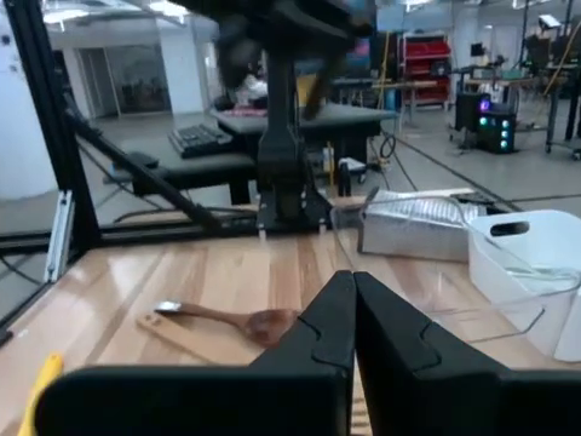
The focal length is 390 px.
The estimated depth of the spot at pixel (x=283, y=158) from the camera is 65.6 centimeters.
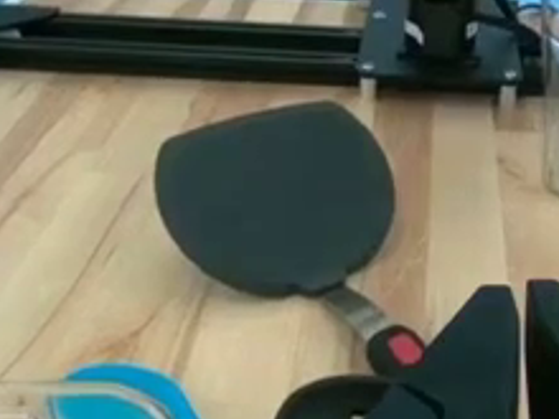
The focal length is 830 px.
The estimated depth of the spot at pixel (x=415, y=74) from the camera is 61.1 centimeters.
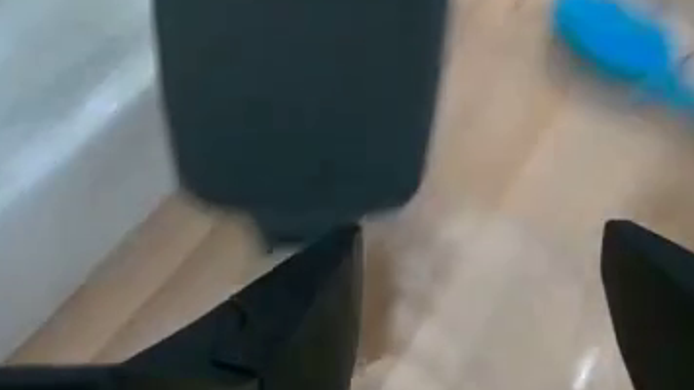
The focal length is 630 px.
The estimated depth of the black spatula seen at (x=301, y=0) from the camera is 15.3 centimeters.
